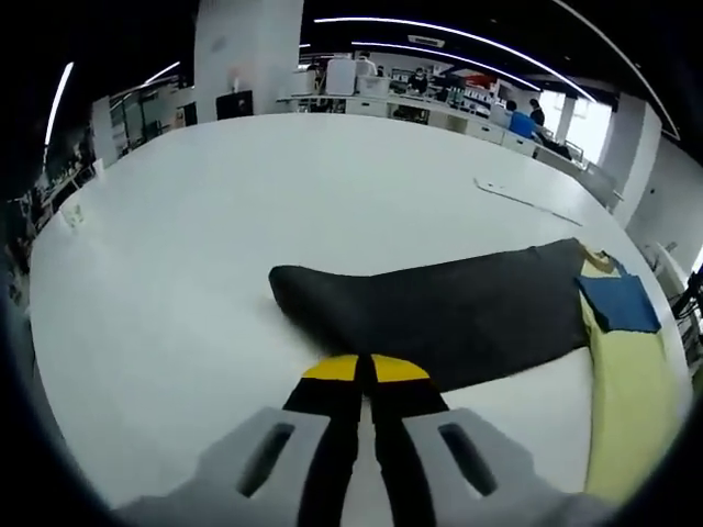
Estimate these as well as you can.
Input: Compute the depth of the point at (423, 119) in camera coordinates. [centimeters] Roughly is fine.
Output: 395 cm, roughly.
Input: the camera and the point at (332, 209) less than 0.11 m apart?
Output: No
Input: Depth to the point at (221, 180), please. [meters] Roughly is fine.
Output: 0.34 m from the camera.
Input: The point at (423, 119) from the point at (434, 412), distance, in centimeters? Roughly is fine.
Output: About 497 cm.
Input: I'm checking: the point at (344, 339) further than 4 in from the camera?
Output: Yes
